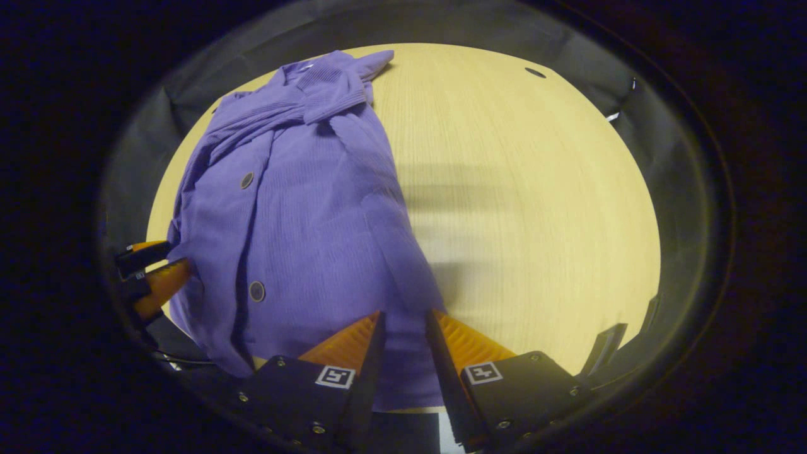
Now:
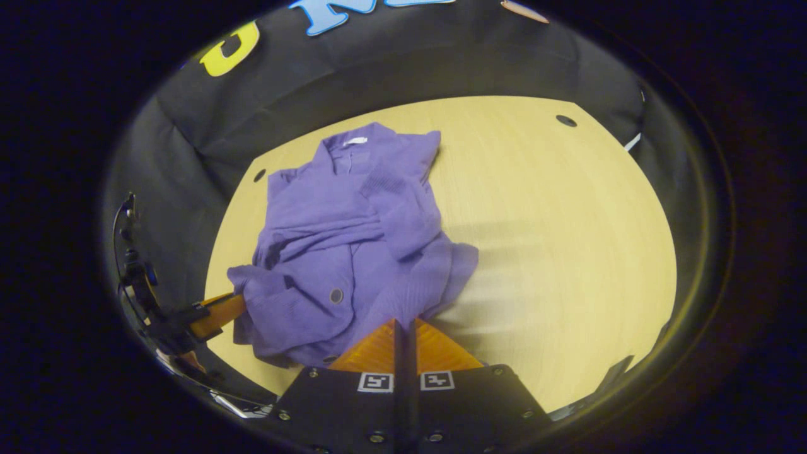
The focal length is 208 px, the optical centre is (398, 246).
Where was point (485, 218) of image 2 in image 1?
[421, 110]
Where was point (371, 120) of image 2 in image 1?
[334, 52]
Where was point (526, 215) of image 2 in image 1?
[468, 112]
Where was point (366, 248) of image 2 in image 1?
[289, 132]
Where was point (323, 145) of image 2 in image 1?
[281, 70]
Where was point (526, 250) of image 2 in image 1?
[464, 136]
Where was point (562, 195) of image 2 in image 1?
[514, 109]
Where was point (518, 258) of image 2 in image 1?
[454, 142]
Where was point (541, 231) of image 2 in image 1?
[484, 125]
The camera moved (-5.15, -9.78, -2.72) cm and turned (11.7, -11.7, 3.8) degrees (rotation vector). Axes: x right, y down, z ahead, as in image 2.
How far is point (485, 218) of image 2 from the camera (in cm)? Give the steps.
In image 1: (421, 110)
Lens distortion: too large to triangulate
Estimated depth ≈ 23.9 cm
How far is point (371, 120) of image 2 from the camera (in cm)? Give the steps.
In image 1: (334, 52)
Lens distortion: too large to triangulate
Estimated depth ≈ 44.0 cm
